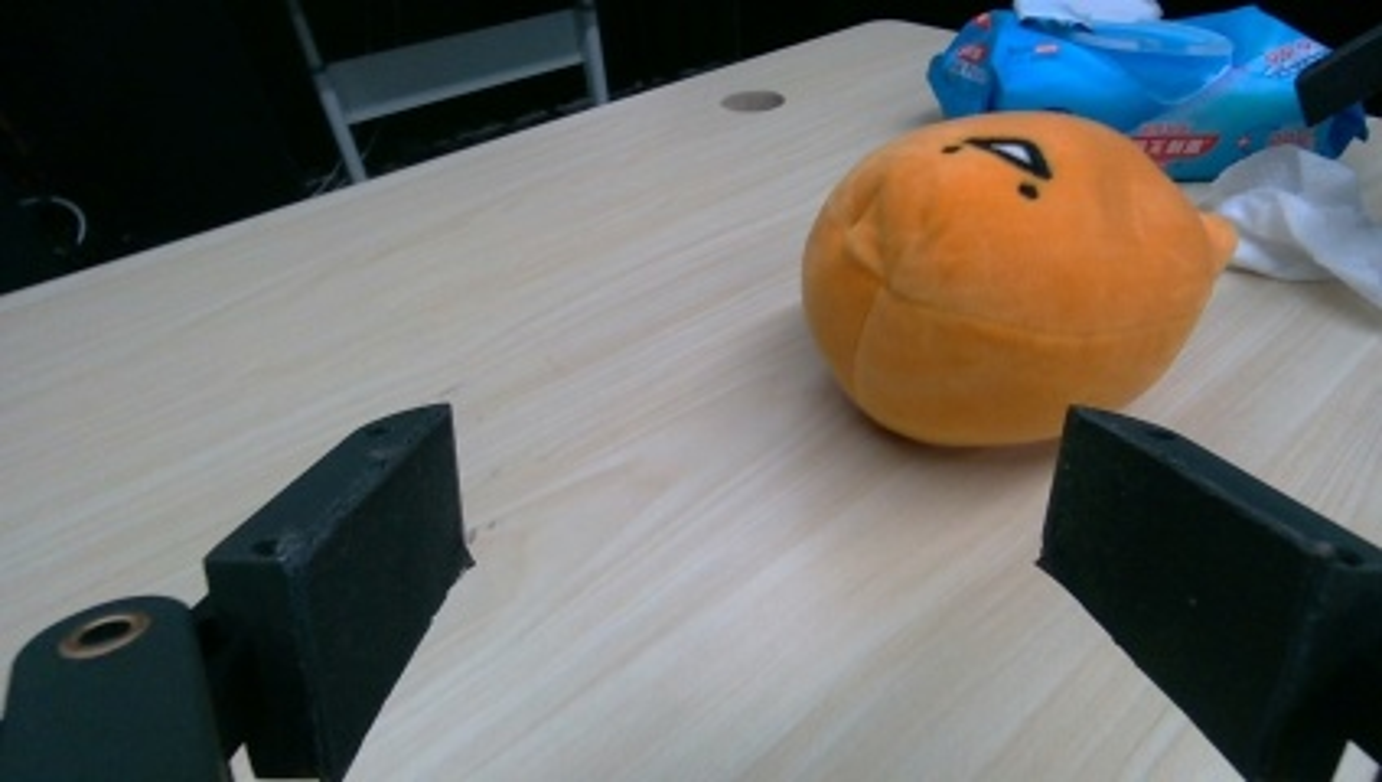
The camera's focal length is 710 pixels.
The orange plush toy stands 0.107 meters high.
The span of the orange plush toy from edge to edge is 0.111 meters.
